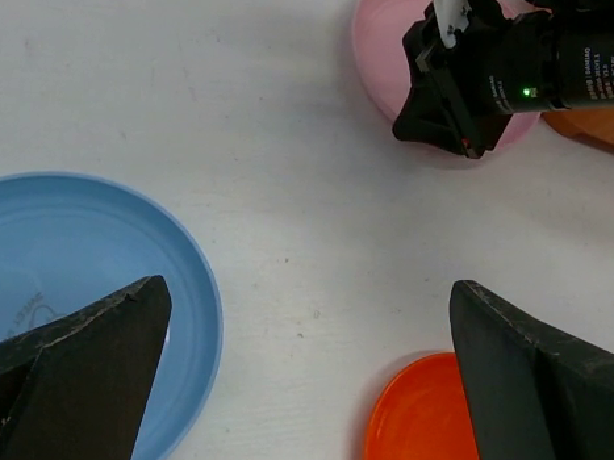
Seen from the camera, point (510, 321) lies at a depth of 10.5 cm.
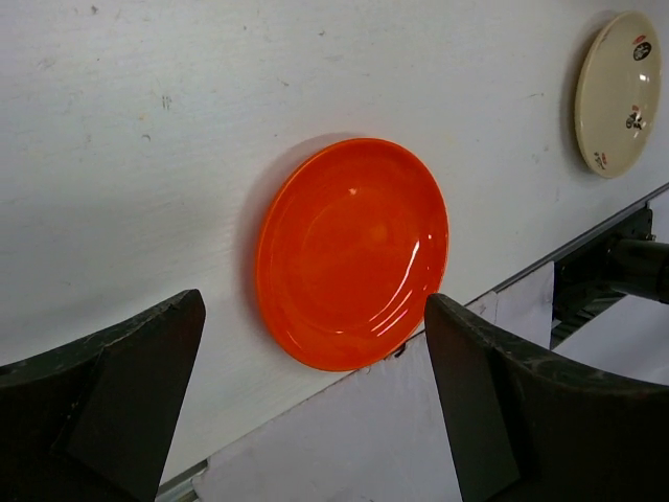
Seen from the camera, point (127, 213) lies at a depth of 19.9 cm.
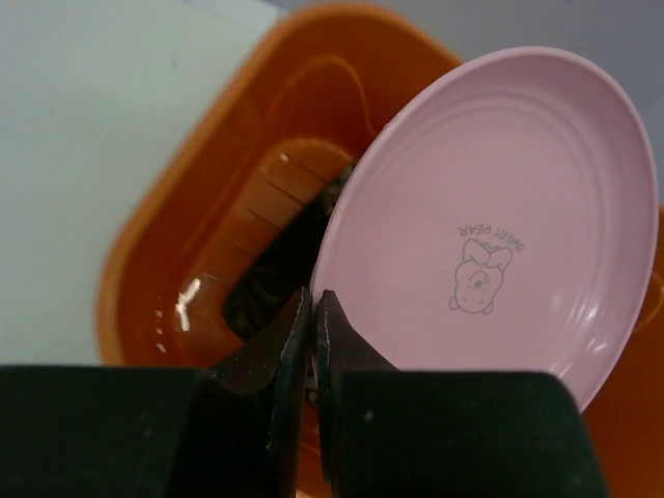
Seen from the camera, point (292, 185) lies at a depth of 36.6 cm.
